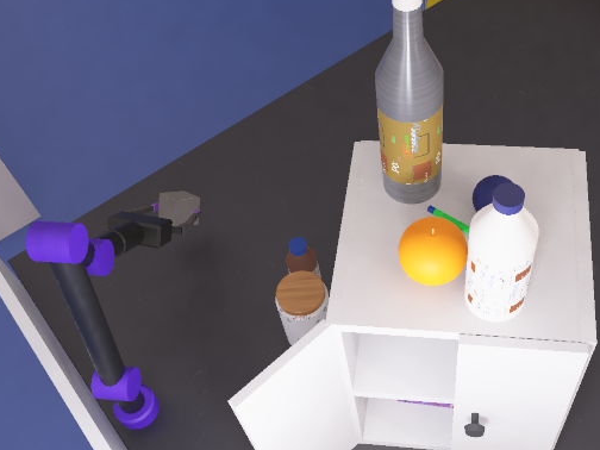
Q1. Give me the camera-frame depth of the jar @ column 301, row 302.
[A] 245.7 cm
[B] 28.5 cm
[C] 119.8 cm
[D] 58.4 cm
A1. C

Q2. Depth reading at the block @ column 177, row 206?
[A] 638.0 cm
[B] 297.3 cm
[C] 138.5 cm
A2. C

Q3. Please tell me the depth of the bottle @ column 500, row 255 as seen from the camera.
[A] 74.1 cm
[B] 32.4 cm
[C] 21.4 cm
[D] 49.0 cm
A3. A

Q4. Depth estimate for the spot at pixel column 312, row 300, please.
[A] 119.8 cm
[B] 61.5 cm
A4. A

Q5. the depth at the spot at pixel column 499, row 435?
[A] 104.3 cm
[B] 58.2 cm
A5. A

